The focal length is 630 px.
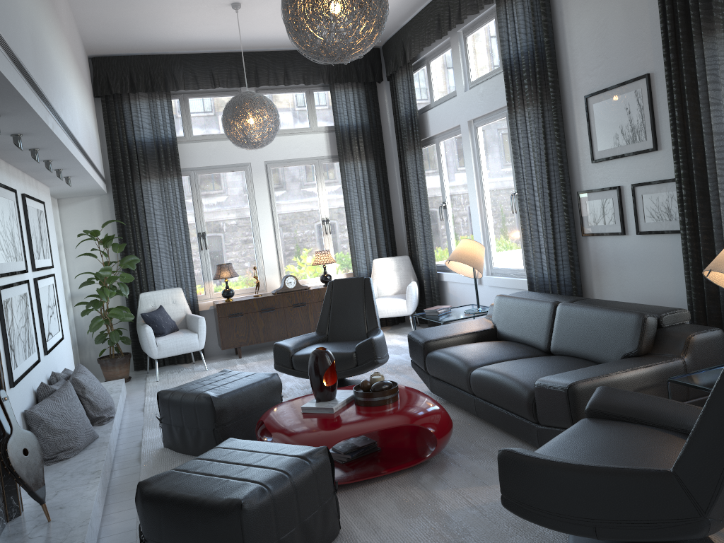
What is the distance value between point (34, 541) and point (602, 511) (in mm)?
2155

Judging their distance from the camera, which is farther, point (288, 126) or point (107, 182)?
point (288, 126)

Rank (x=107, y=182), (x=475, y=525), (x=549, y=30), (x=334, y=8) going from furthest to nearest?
(x=107, y=182)
(x=549, y=30)
(x=334, y=8)
(x=475, y=525)

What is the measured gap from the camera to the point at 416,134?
6832 mm

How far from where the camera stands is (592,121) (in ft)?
14.0

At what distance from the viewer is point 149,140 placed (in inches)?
260

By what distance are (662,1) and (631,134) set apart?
0.80 m

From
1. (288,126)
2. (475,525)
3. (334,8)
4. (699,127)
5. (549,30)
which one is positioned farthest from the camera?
(288,126)

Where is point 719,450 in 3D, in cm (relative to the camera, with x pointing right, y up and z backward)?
(100, -57, -175)

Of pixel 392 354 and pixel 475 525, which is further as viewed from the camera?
pixel 392 354

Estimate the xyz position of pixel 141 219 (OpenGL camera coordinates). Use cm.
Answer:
(-232, 28, -658)

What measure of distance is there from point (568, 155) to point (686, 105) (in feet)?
3.86

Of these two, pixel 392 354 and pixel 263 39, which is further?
pixel 263 39

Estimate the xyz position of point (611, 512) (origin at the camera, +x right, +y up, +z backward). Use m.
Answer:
(0.74, -0.79, -1.85)

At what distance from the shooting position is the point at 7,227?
11.6ft

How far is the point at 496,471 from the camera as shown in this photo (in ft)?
9.65

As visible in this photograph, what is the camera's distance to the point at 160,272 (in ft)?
21.9

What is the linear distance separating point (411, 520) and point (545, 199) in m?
2.86

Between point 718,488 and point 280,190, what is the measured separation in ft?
19.4

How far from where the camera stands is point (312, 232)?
7.31 metres

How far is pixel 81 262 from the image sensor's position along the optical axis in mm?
6516

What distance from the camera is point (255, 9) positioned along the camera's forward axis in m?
5.72

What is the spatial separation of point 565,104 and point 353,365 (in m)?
2.42
